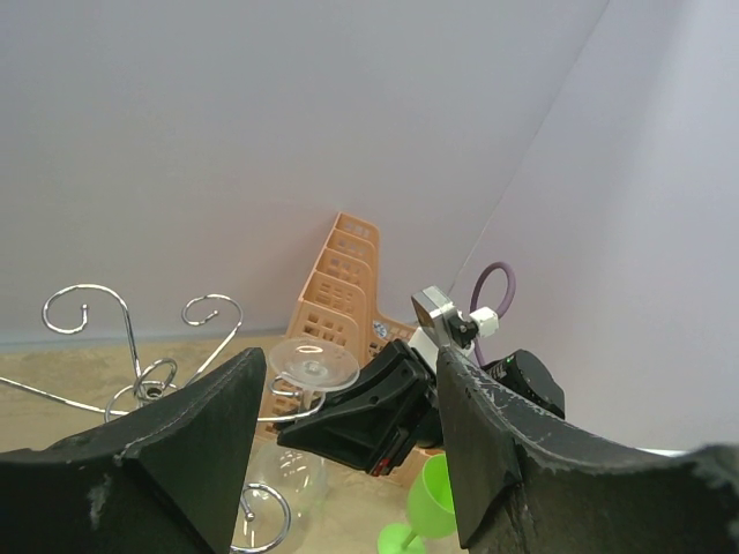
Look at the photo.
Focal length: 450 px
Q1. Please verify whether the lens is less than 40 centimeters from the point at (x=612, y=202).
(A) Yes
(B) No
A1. (B) No

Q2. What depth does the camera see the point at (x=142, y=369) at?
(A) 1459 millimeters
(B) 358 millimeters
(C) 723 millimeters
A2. (C) 723 millimeters

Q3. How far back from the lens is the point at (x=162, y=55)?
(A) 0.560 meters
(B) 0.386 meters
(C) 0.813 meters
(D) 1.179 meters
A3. (A) 0.560 meters

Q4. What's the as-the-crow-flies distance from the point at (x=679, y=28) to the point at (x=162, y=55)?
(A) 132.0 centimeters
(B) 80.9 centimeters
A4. (B) 80.9 centimeters

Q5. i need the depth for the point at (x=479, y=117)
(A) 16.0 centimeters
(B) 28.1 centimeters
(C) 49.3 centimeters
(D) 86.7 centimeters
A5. (D) 86.7 centimeters

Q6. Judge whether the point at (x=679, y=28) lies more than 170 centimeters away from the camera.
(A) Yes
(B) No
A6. (B) No

